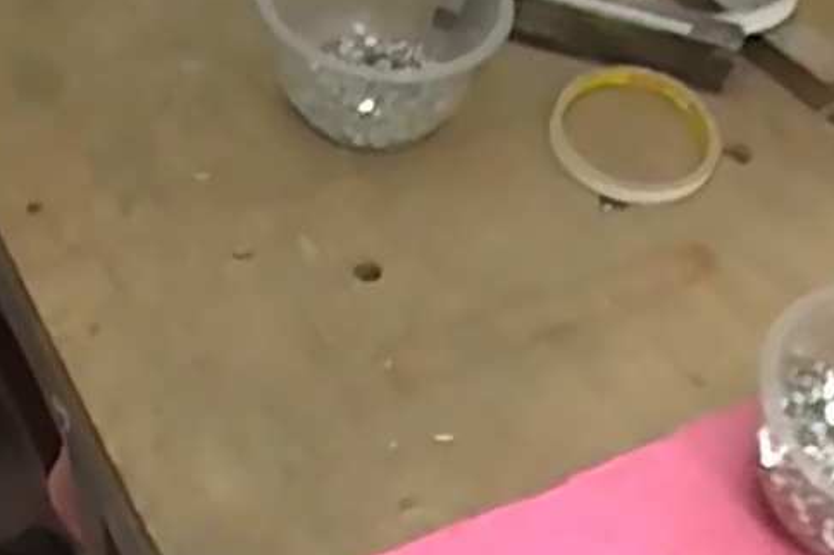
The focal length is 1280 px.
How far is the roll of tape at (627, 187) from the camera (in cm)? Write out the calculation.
Opposite edges: (548, 135), (720, 135)
Actual size: about 8.5 cm
Apparent size = 720 - 548 = 172 px
Distance = focal length * actual size / apparent size = 1280 * 8.5 / 172 = 63.3 cm
